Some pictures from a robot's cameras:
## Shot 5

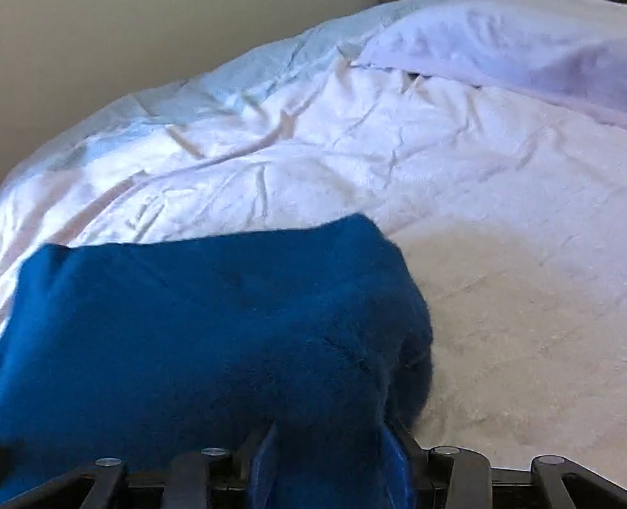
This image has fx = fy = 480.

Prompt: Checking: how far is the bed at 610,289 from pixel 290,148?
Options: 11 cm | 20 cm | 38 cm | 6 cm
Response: 38 cm

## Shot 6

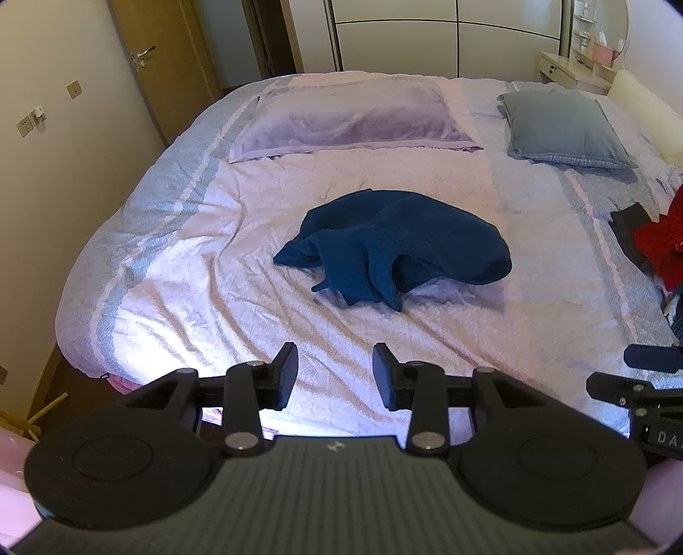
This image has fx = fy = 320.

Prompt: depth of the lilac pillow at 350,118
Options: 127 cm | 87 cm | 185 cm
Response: 87 cm

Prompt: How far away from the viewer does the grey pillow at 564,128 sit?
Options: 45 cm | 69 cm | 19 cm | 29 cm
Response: 69 cm

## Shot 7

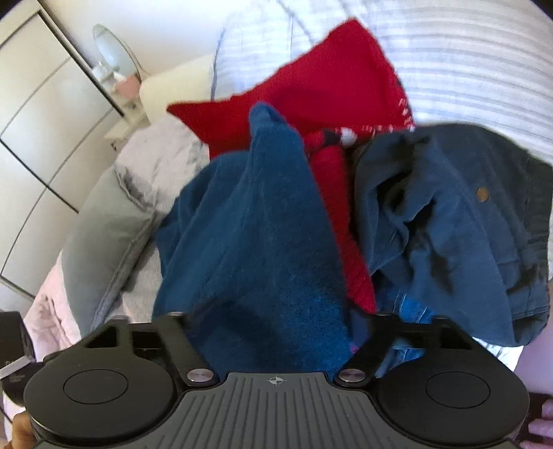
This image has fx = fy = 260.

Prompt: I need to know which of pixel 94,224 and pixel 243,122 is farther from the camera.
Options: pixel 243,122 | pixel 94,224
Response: pixel 94,224

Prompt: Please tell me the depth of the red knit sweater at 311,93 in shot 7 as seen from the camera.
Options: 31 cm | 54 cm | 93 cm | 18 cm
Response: 31 cm

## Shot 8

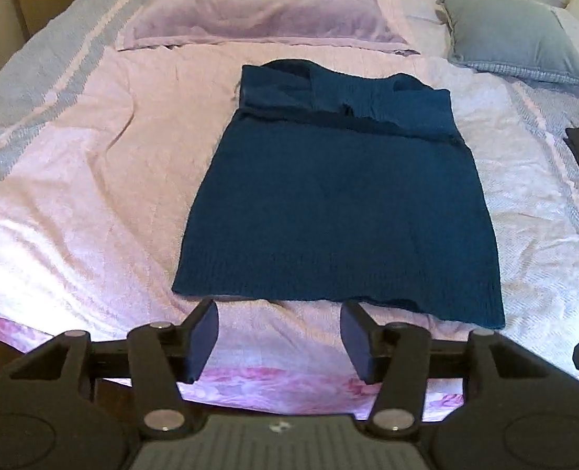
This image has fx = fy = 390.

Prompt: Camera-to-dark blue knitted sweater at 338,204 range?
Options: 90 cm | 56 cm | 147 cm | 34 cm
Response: 56 cm

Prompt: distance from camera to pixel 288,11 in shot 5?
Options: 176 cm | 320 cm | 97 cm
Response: 176 cm

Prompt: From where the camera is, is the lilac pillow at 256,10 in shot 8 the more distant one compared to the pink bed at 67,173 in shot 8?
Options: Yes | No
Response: Yes

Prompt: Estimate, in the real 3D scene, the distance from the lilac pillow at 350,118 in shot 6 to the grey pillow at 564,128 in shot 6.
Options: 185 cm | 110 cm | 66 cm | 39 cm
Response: 66 cm

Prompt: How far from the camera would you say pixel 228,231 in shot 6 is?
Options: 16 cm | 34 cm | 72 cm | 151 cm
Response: 72 cm

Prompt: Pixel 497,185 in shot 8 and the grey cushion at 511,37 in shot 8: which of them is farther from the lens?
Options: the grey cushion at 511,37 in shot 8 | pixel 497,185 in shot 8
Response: the grey cushion at 511,37 in shot 8

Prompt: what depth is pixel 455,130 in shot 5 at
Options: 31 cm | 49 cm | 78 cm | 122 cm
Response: 49 cm

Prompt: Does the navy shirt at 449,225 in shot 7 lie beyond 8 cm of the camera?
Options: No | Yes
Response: Yes

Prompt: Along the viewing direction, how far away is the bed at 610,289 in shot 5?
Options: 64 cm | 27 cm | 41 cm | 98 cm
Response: 27 cm

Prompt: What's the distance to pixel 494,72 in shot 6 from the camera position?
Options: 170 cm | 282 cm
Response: 170 cm

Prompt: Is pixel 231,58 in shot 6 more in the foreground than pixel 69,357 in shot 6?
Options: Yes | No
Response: No

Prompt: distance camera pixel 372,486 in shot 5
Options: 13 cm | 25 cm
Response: 13 cm

